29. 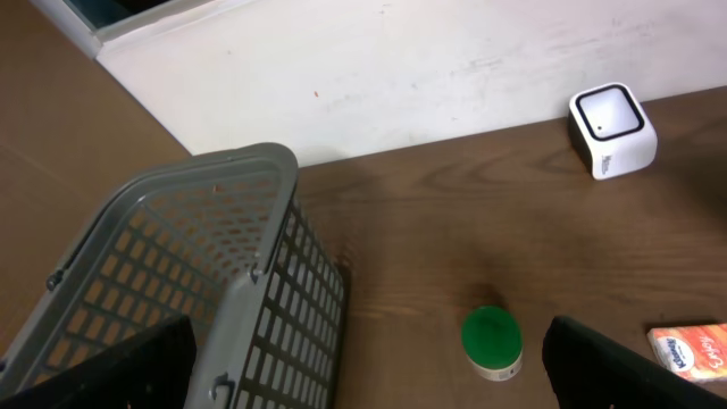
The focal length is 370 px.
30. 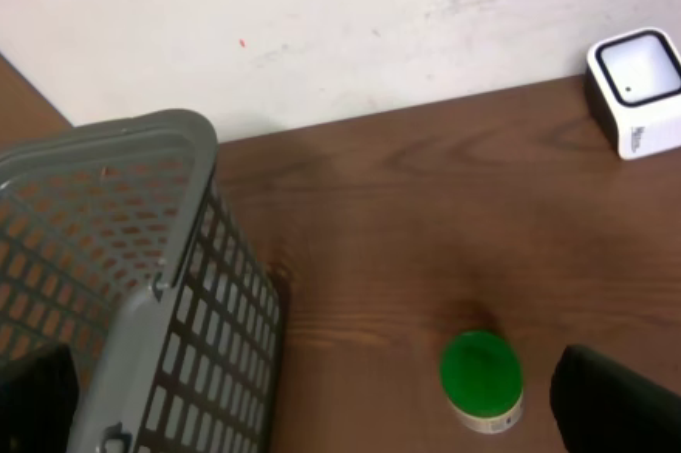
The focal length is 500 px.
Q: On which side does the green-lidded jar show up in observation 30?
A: right
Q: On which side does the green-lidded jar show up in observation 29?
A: right
